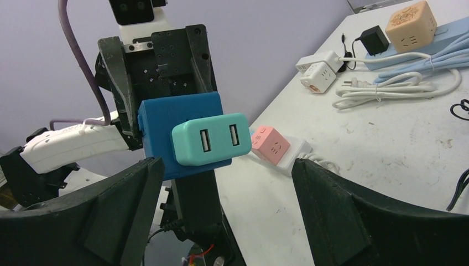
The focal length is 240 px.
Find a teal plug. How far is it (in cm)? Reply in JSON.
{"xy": [210, 138], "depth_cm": 12.9}
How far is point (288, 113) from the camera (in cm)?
67.5
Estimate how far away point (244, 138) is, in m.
0.136
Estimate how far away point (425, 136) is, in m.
0.350
